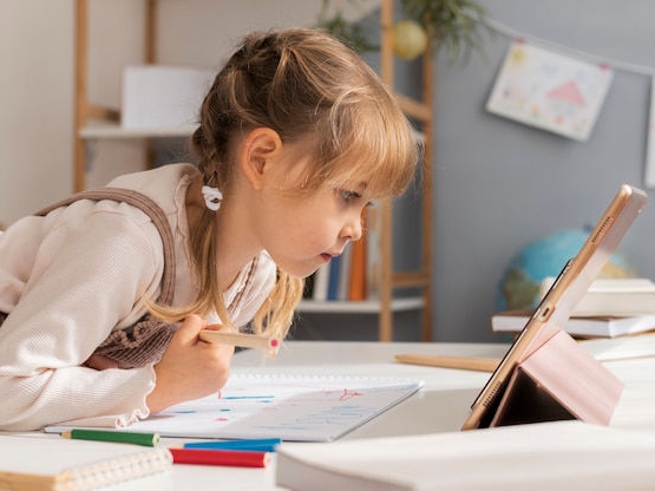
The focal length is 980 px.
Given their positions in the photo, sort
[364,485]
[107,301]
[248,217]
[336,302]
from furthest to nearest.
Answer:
[336,302], [248,217], [107,301], [364,485]

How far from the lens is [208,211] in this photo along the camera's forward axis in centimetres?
95

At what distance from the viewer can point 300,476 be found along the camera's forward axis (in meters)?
0.44

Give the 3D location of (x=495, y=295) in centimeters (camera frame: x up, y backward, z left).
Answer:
(-15, -285, -49)

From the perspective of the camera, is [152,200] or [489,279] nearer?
[152,200]

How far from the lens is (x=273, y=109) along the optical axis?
0.92m

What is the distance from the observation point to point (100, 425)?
2.44 feet

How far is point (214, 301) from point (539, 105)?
2.03 metres

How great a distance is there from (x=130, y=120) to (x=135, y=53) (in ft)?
1.34

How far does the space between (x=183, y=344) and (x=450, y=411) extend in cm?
22

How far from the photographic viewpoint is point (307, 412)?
0.78 m

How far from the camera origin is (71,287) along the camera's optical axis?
31.1 inches

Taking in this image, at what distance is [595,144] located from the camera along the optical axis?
276 centimetres

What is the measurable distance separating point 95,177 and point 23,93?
28cm

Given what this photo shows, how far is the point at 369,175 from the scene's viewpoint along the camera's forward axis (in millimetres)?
887

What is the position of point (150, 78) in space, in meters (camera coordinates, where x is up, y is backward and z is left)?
(0.43, -2.54, 0.46)

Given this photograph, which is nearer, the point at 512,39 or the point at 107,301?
the point at 107,301

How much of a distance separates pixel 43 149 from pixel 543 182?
139 centimetres

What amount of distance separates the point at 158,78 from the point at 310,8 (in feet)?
1.52

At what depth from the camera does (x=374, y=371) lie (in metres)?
1.08

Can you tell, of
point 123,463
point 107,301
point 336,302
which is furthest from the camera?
point 336,302

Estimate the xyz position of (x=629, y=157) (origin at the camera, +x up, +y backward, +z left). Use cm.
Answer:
(25, -273, -84)

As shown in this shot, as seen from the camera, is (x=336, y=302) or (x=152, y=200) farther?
(x=336, y=302)
